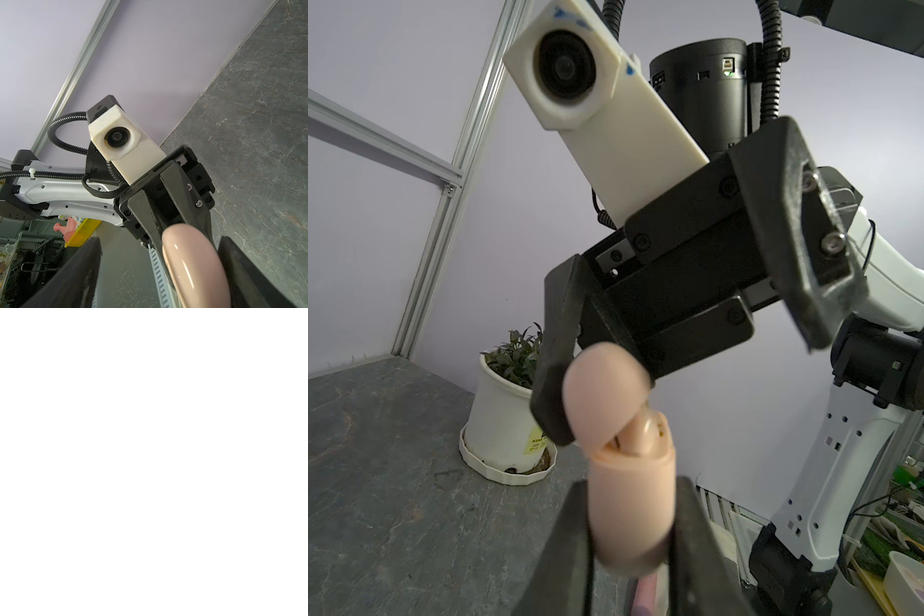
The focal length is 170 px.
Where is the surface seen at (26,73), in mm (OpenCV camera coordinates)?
(-371, -222, 507)

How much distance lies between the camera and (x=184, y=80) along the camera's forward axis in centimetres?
62.0

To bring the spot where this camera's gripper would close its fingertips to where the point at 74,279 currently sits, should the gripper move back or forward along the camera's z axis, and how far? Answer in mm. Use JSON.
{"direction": "back", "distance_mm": 25}

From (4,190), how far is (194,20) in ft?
2.078

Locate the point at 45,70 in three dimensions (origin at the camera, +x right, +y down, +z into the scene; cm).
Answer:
(-32.1, -23.3, 51.3)

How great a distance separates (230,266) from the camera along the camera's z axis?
3.17 inches

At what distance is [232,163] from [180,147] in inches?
12.23

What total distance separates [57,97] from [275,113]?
2.009ft

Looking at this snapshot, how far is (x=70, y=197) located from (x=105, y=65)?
40.1 cm

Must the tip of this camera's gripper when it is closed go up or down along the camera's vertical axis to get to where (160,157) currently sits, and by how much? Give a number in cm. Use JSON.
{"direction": "up", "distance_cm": 4.5}

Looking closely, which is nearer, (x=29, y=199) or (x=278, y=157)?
(x=29, y=199)

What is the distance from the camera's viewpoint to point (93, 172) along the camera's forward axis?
0.781ft

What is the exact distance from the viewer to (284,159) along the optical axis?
1.172 feet

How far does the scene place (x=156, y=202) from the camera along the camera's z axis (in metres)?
0.176

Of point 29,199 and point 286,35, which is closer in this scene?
point 29,199

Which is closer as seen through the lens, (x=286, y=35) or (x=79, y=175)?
(x=79, y=175)

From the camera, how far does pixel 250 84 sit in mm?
483

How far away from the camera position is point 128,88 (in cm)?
59.2

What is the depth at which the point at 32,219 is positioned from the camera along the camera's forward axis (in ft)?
1.128

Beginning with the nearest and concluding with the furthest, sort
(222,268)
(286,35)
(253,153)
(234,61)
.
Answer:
(222,268), (253,153), (286,35), (234,61)

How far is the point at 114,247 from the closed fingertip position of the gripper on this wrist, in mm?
712

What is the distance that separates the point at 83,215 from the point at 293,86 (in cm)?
56.2

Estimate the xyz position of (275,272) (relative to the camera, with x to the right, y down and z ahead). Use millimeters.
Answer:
(218, 199, 312)

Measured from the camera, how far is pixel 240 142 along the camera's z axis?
17.56 inches

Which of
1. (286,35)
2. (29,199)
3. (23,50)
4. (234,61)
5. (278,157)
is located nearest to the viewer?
(29,199)

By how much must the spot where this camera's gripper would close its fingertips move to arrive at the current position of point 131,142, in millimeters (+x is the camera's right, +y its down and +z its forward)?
(-21, -56, 50)

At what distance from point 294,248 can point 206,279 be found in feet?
1.078
